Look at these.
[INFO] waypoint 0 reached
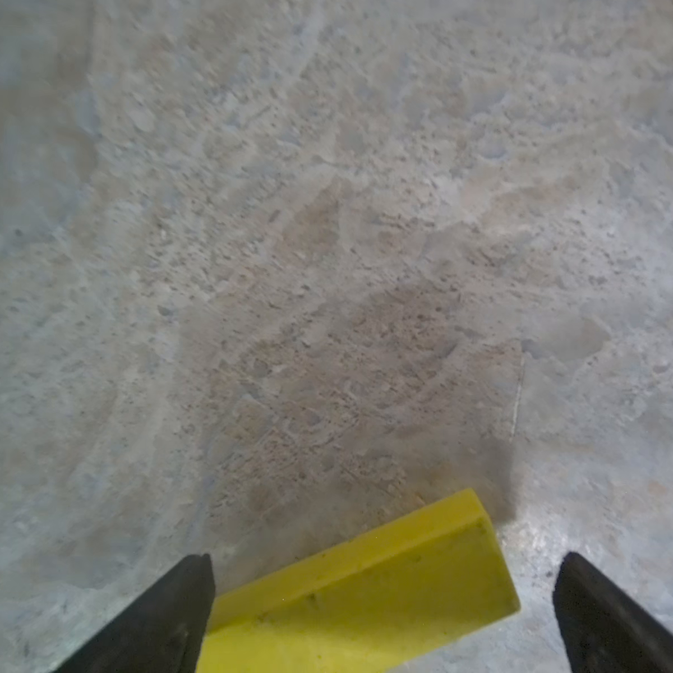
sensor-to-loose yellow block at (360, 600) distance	9.0 cm.
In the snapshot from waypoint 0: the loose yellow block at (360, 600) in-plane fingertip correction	0.6 cm to the left, 0.2 cm down.
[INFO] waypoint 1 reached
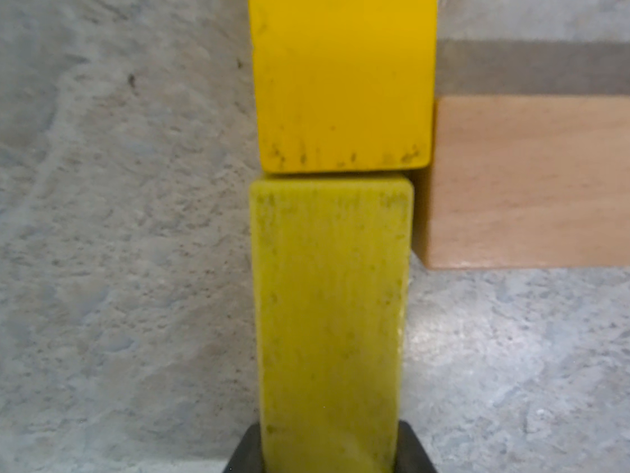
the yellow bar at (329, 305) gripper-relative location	0.0 cm to the left, 4.5 cm up, 0.8 cm back.
